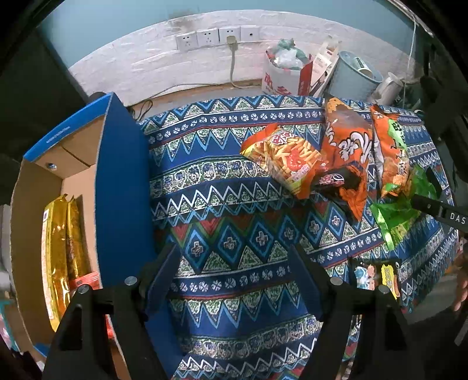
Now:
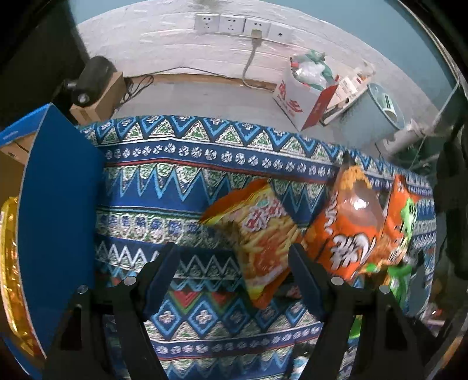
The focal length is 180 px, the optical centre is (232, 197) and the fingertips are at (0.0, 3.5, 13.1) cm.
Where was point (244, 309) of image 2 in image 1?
[293, 225]
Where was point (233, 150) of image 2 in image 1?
[248, 112]
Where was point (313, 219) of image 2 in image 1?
[321, 145]
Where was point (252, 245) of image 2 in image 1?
[281, 152]
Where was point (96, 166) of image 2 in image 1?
[145, 148]
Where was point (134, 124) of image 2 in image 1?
[169, 113]
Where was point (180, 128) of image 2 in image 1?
[206, 107]
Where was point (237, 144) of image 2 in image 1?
[249, 108]
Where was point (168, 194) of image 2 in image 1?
[211, 147]
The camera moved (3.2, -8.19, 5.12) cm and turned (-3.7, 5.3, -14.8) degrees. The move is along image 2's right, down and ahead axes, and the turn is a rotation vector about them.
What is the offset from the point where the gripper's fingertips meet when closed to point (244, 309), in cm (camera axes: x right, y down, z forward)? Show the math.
Same point in image 1: (293, 225)
Lens distortion: too large to triangulate
Depth by eye ~ 16.1 cm
Right of the camera ~ 1.2 cm
Down from the camera ~ 11.6 cm
From the fingertips = (right, down, depth) - fingertips = (1.2, 11.6, 16.1) - (0.0, 3.5, 13.1) = (1.2, 8.1, 3.0) cm
Between the fingers? no
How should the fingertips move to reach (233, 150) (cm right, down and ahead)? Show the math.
Same point in image 1: (248, 112)
Lens distortion: too large to triangulate
Depth by eye ~ 18.3 cm
Right of the camera = (x - centre x) * depth / focal length = (233 - 232) * 18.3 / 180 = 0.1 cm
Down from the camera = (y - centre y) * depth / focal length = (150 - 197) * 18.3 / 180 = -4.8 cm
From the fingertips = (right, down, depth) - fingertips = (0.1, -4.8, 18.3) - (0.0, 3.5, 13.1) = (0.1, -8.3, 5.2) cm
Between the fingers? no
